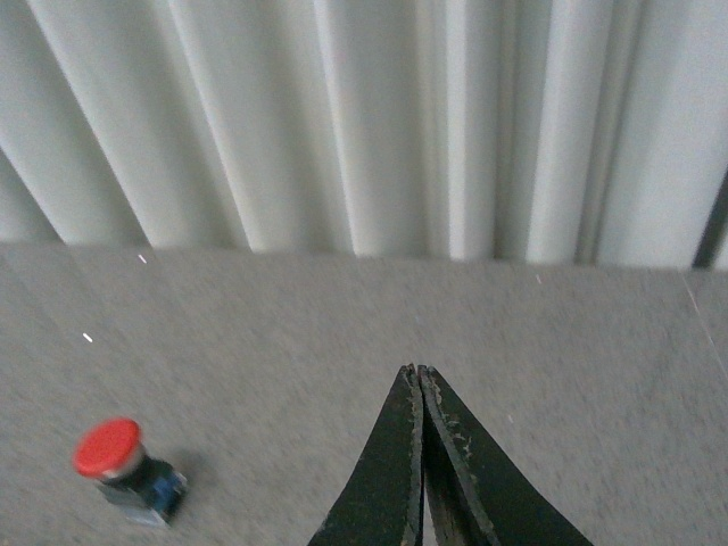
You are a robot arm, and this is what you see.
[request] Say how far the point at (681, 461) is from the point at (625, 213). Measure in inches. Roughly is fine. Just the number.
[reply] 10
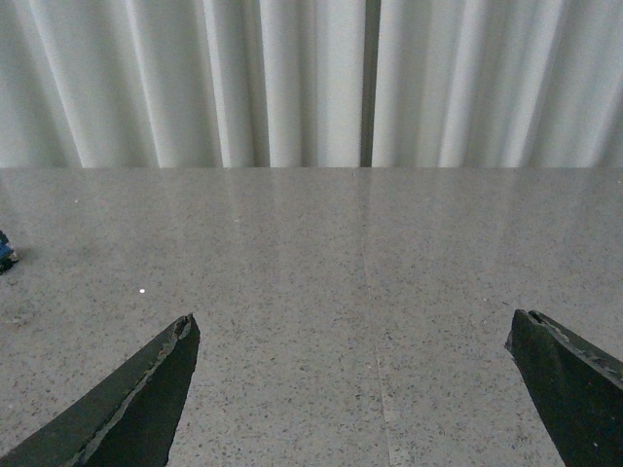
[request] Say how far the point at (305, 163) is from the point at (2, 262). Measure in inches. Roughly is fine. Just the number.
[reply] 18
